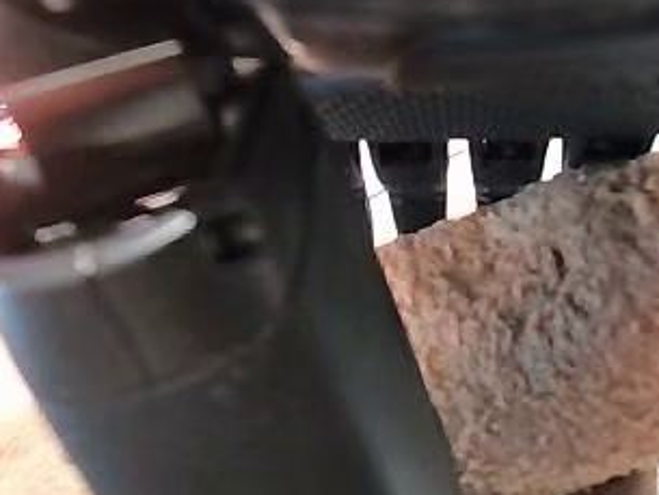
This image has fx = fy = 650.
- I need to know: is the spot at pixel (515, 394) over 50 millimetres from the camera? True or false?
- true
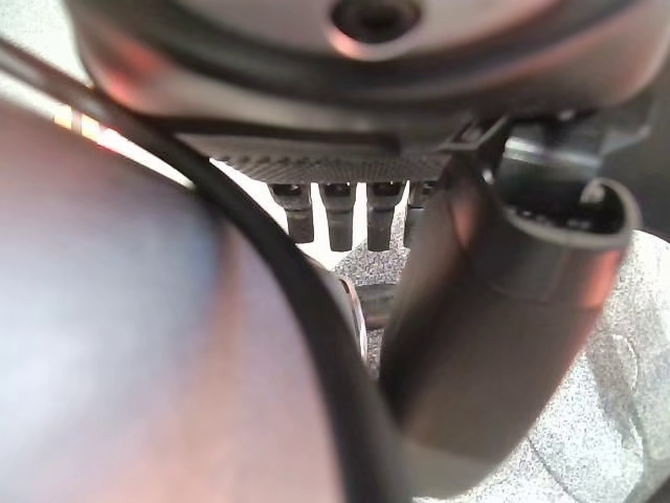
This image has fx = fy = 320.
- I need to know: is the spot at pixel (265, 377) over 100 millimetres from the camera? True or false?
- false
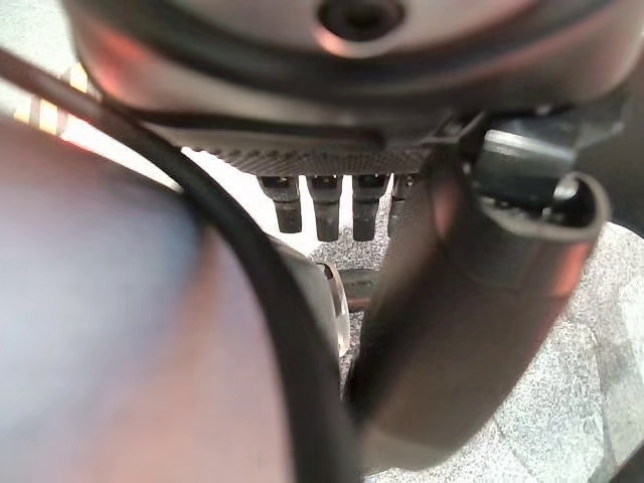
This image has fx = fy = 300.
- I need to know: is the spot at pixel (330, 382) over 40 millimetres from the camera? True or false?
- true
